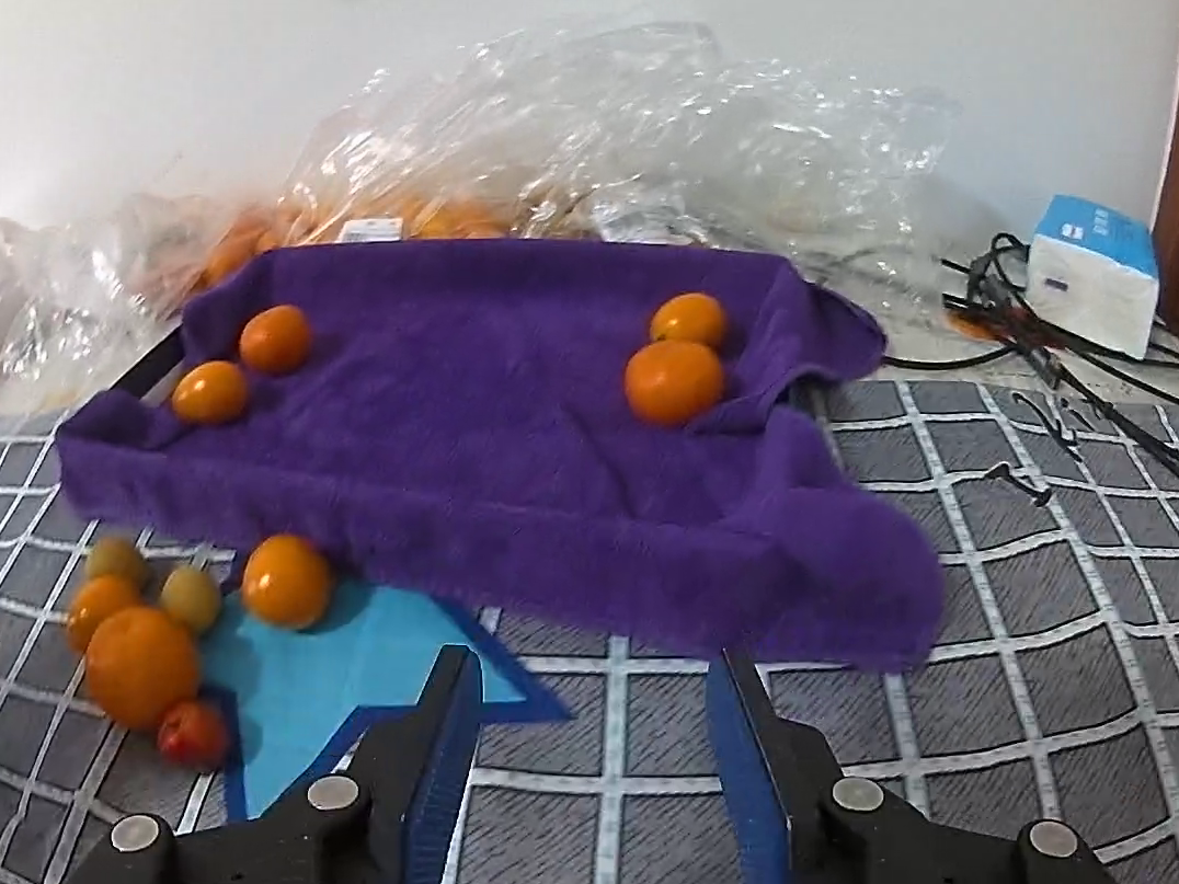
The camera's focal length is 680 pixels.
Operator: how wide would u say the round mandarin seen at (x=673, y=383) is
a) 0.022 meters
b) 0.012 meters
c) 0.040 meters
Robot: c)
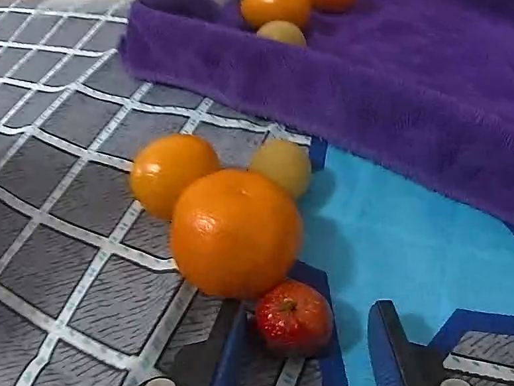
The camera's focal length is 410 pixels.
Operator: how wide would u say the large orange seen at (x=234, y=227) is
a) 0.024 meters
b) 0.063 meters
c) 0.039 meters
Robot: c)
